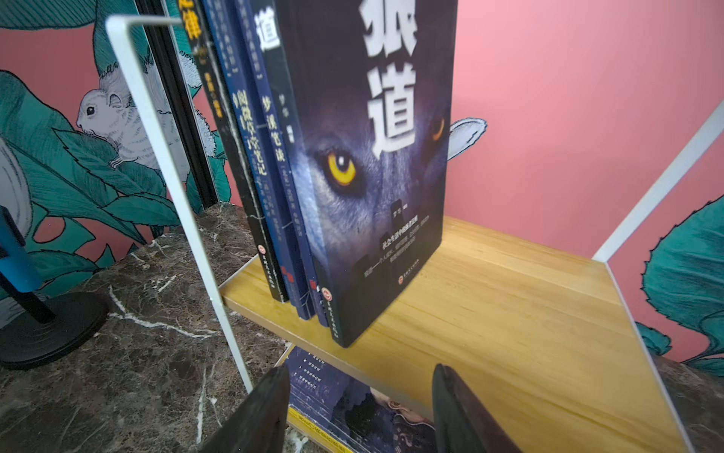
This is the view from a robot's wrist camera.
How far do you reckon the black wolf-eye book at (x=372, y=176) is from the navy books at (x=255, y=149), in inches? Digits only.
2.5

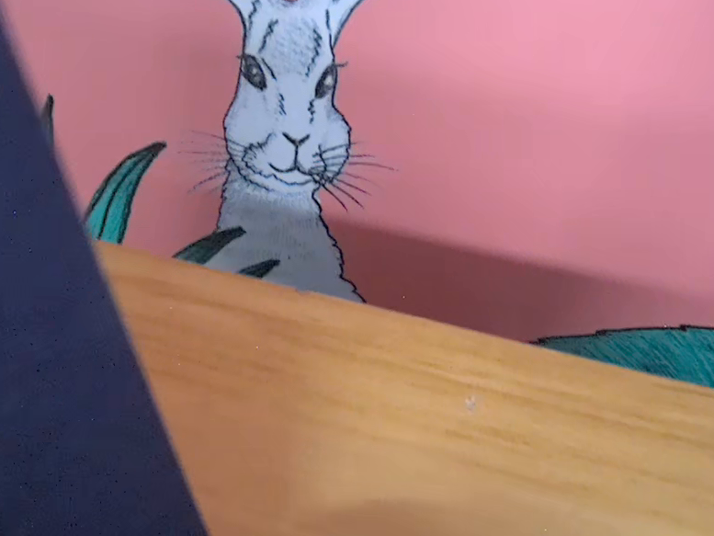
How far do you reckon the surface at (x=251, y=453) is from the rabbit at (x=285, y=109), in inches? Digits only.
8.2

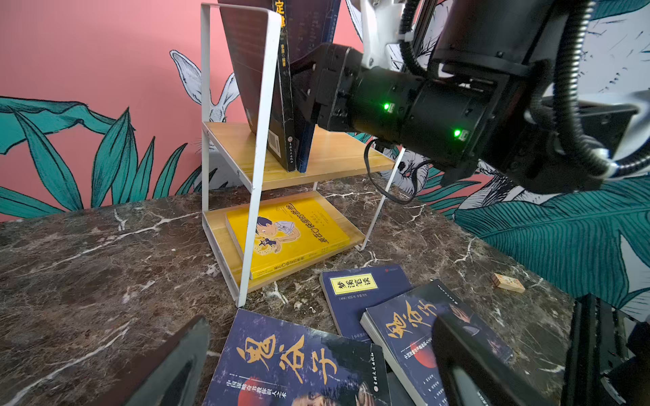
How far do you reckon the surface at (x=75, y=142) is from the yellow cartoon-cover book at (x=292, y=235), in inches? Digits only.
16.3

